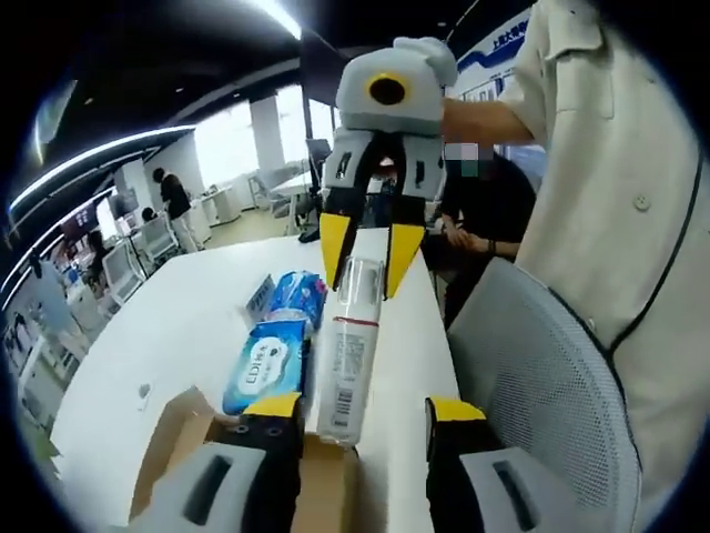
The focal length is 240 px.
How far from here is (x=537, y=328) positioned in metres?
0.228

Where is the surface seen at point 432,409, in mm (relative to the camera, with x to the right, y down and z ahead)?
(30, 54, 92)

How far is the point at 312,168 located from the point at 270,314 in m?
0.754

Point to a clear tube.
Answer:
(350,344)

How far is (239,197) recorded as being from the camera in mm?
3919

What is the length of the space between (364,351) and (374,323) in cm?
1.7

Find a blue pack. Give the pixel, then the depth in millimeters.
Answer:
(264, 372), 298 millimeters

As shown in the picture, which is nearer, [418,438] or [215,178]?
[418,438]

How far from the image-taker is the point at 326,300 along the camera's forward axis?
19.52 inches

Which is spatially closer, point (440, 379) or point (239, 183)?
point (440, 379)

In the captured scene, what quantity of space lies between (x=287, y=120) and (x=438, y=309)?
4585 mm

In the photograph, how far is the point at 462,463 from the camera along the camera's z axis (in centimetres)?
5.3

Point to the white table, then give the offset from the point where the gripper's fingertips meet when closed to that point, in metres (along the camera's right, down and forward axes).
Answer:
(166, 322), offset (-0.554, 0.044, 0.349)

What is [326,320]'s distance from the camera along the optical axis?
442 mm

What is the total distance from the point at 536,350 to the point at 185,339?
0.660 metres

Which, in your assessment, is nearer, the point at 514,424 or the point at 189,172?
the point at 514,424

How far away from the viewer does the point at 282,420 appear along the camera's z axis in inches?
3.08

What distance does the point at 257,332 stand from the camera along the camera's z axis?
1.215 feet

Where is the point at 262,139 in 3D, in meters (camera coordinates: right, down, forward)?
(-1.966, -2.836, 3.462)

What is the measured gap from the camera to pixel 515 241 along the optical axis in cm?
82.7
